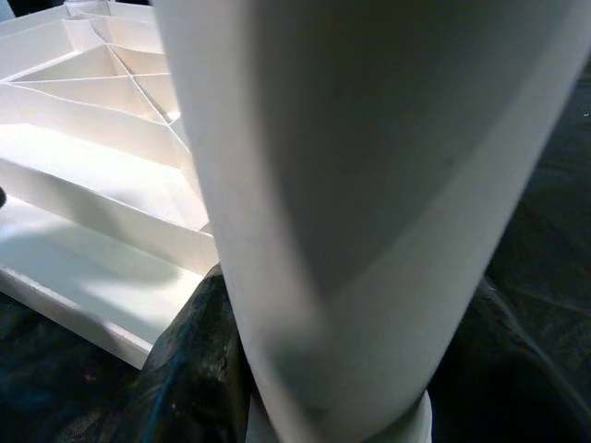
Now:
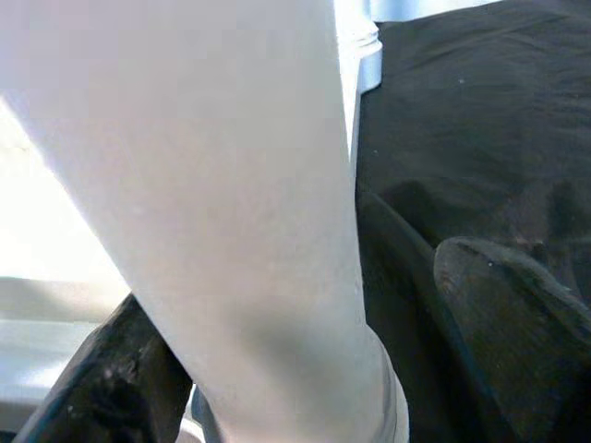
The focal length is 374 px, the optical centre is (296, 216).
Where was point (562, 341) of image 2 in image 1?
out of view
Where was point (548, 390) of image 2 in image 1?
out of view
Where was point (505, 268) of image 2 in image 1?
on the gripper
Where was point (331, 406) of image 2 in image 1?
out of view
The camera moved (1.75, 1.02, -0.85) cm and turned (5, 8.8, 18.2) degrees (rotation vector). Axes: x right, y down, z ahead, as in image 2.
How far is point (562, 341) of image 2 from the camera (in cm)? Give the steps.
In image 1: out of view, so can't triangulate
Estimated depth ≈ 6.0 cm
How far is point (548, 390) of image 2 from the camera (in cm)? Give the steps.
In image 1: out of view, so can't triangulate
Estimated depth ≈ 6.2 cm
